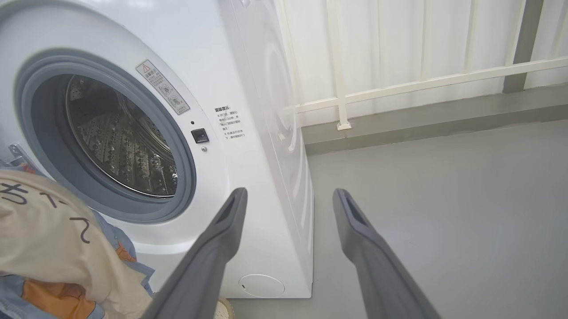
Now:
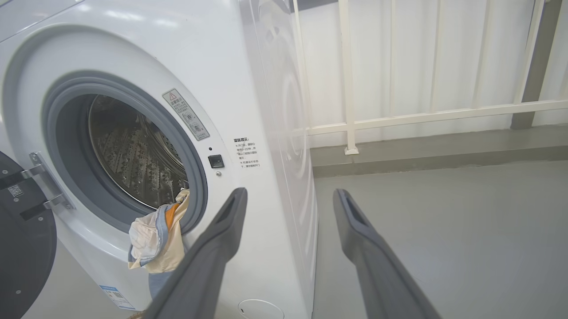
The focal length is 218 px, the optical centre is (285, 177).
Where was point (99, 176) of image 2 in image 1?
[85, 165]
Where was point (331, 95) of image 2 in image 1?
[320, 69]
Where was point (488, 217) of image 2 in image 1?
[482, 181]
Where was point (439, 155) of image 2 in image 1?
[432, 124]
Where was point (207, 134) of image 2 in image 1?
[188, 107]
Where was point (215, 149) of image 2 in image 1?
[198, 122]
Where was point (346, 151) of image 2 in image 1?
[338, 127]
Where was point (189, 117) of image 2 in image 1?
[166, 89]
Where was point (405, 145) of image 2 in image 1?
[398, 117]
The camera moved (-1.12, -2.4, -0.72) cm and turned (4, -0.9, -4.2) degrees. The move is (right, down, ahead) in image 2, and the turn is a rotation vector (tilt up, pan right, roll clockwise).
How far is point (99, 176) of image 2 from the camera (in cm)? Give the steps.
Same point in image 1: (85, 165)
Lens distortion: too large to triangulate
Depth by eye ≈ 50.9 cm
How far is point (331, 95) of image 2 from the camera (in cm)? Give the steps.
Same point in image 1: (320, 69)
Lens distortion: small
Corrected for the turn = (320, 69) rotated by (-4, 0.9, 4.2) degrees = (329, 90)
Shift in y = 90 - 95 = -5 px, too small to triangulate
Depth by eye ≈ 114.1 cm
